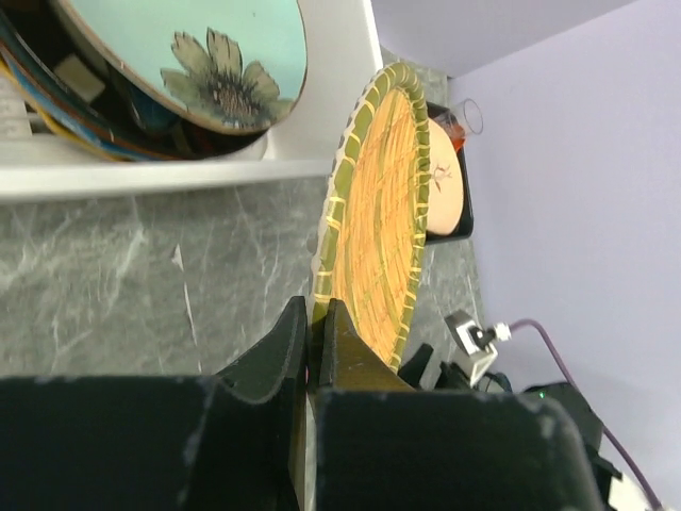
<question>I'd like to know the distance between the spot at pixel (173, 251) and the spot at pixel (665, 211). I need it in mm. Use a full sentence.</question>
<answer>A straight line from the spot at pixel (173, 251) to the spot at pixel (665, 211) would be 728 mm long.</answer>
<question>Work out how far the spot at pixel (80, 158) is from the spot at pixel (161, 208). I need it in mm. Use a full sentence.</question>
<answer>Between the spot at pixel (80, 158) and the spot at pixel (161, 208), the distance is 83 mm.</answer>
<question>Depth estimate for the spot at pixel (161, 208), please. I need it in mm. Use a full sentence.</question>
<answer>The depth at the spot at pixel (161, 208) is 387 mm.</answer>
